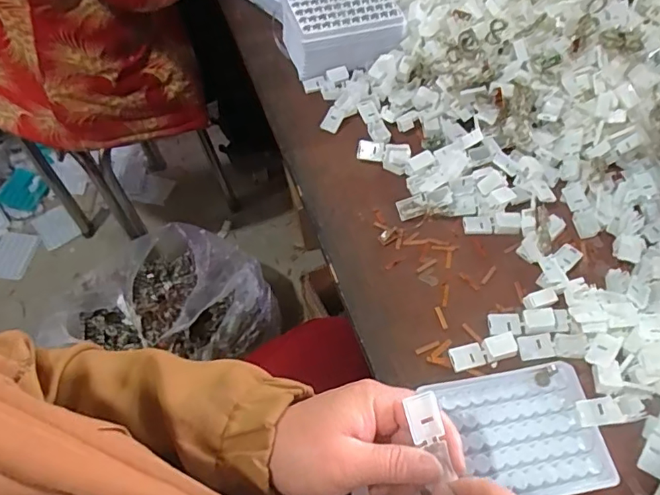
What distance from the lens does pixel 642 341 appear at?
0.383 meters

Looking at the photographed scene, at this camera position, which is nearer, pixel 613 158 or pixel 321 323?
pixel 613 158

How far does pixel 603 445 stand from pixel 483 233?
20.9cm

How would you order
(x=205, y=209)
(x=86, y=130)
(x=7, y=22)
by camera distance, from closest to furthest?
(x=7, y=22), (x=86, y=130), (x=205, y=209)

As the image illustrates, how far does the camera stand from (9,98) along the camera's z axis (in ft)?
2.977

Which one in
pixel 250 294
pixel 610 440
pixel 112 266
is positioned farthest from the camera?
pixel 112 266

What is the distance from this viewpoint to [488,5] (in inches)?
24.36

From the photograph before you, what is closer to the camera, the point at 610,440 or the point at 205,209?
the point at 610,440

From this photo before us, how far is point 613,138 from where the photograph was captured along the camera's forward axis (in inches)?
19.87

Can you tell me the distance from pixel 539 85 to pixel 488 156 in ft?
0.381

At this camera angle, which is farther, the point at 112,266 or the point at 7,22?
the point at 112,266

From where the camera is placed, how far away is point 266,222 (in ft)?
4.727

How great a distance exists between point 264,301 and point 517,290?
73.6cm

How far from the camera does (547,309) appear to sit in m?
0.412

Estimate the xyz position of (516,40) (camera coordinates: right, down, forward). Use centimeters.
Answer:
(22.0, -24.4, 56.8)

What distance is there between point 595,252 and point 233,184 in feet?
4.234

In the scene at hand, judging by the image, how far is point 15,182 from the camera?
1.607 metres

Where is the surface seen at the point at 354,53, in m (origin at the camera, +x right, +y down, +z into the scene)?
(0.030, -0.233, 0.599)

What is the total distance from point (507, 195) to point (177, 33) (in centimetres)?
67.1

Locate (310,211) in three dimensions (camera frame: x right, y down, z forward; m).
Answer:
(-0.019, -0.036, 0.513)

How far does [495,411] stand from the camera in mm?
380

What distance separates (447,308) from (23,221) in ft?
4.897

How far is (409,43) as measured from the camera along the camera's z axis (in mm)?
604
